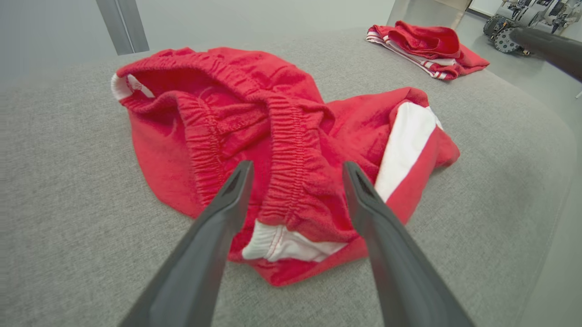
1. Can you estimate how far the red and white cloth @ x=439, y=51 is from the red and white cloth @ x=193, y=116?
~15.5 inches
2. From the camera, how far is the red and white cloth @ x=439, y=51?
~13.7 inches
